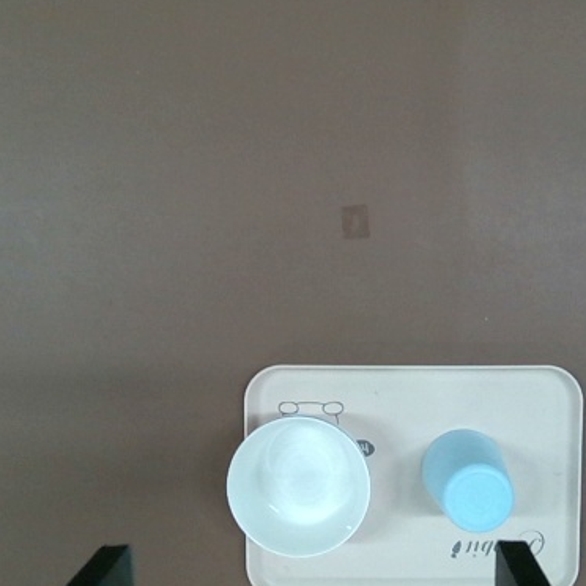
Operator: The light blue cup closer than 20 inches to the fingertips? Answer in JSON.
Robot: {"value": true}
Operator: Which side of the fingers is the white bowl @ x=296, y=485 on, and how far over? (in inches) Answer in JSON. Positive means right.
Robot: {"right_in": -1.7}
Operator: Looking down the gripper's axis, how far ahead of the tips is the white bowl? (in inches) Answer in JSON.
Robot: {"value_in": 14.7}
